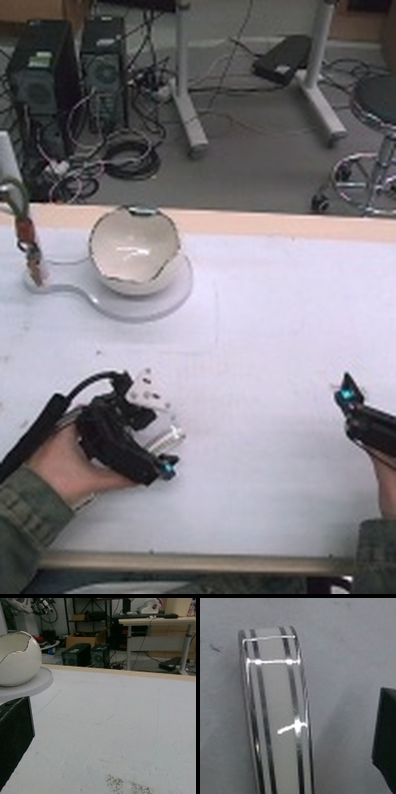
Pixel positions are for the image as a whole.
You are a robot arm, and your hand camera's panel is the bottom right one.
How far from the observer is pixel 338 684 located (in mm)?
124

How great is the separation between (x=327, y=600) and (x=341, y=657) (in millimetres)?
23

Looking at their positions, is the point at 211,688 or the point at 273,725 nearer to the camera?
the point at 273,725

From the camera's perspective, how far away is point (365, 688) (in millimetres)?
125

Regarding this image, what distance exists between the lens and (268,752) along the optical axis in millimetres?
93

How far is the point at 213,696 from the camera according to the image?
0.11 meters

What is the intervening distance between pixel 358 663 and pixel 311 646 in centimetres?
1.8

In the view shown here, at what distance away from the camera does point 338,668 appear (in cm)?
12.5

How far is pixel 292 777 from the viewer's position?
3.71 inches

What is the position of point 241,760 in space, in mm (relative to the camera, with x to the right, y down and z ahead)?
(-18, 21, 110)

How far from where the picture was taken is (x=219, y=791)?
0.11m

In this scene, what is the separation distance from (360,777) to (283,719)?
0.04 metres

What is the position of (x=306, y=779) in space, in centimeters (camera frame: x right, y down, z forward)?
(0.2, 2.3, 9.5)

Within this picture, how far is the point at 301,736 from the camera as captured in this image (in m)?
0.10

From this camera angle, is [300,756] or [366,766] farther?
[366,766]

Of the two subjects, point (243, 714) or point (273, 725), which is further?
point (243, 714)

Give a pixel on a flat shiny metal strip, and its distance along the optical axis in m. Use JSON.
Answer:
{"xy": [281, 749], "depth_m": 0.094}

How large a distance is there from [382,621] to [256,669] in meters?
0.06
